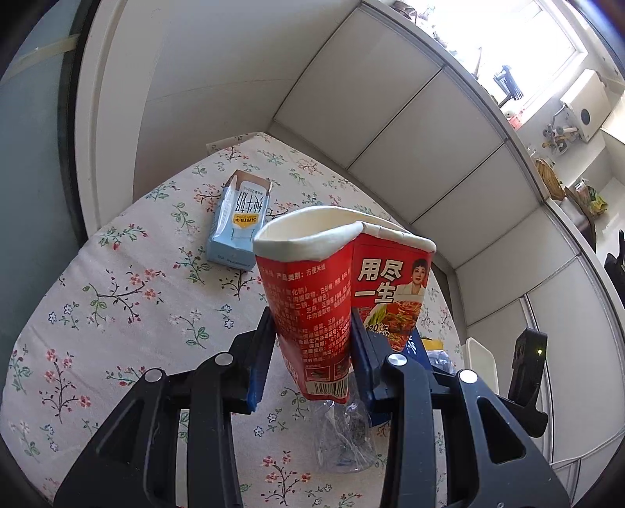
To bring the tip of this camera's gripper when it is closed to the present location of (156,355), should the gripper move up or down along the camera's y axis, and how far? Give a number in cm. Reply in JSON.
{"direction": "down", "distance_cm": 4.6}

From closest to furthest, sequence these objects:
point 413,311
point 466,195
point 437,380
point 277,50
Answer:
point 437,380, point 413,311, point 277,50, point 466,195

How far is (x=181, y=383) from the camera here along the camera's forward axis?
68 millimetres

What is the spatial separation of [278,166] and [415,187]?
783mm

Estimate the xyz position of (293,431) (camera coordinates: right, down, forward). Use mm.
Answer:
(-17, 162, 179)

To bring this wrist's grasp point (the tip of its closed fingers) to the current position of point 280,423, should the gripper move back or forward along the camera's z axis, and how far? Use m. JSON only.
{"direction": "forward", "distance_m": 0.047}

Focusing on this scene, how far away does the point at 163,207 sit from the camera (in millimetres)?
227

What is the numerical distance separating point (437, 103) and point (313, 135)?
53.7 cm

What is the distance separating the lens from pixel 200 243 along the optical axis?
23.5 cm

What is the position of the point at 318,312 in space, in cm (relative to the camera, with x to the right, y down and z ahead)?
(0.2, 2.0, 8.5)

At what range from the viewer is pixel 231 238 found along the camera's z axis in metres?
0.228

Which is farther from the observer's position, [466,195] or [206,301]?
[466,195]

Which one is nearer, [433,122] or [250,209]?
[250,209]

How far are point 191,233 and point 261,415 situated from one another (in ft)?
0.633

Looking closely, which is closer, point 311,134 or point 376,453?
point 376,453

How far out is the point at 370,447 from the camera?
0.197 m

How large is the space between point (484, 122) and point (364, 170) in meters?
0.585

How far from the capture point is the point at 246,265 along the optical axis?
0.236 meters

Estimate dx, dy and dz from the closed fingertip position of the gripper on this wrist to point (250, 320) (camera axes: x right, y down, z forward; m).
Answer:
(-0.059, 0.028, 0.092)

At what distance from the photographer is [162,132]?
0.347m

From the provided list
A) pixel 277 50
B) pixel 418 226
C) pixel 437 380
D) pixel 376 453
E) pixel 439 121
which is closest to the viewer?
pixel 437 380

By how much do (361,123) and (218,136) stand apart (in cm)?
56.1

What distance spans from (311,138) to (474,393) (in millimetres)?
1050

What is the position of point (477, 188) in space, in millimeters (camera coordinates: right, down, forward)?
(736, -297, 863)

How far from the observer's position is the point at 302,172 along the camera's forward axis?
1.349 ft

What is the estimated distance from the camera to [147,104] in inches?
10.06

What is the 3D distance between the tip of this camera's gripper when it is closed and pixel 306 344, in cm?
4.0
